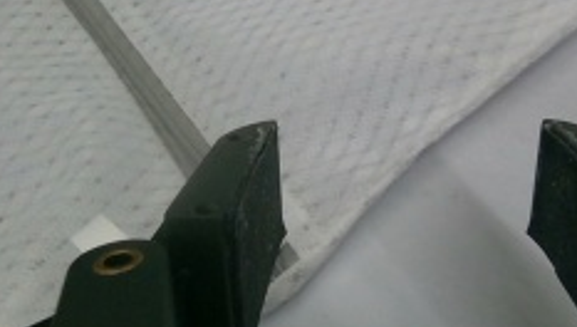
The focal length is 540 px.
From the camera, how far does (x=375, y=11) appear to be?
0.173 m

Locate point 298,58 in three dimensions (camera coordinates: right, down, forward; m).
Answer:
(0.004, -0.034, 0.173)

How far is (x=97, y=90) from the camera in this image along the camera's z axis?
0.191m

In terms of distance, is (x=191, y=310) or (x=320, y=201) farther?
(x=320, y=201)

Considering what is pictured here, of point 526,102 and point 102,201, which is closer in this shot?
point 526,102

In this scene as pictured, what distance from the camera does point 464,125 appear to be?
142 mm

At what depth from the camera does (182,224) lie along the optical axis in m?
0.074

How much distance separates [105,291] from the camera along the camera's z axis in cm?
6.9

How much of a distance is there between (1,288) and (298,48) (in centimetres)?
10.7

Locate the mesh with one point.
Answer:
(350, 97)

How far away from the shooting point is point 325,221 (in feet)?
0.463

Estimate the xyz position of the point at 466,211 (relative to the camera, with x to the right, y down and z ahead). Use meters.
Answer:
(0.045, 0.012, 0.131)

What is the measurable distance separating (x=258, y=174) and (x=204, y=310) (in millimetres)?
23

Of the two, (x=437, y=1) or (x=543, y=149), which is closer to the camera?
(x=543, y=149)

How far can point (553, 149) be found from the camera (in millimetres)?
87

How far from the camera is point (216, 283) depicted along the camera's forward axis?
7.5 cm

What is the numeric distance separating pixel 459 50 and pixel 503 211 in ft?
0.174

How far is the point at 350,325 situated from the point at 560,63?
3.63 inches
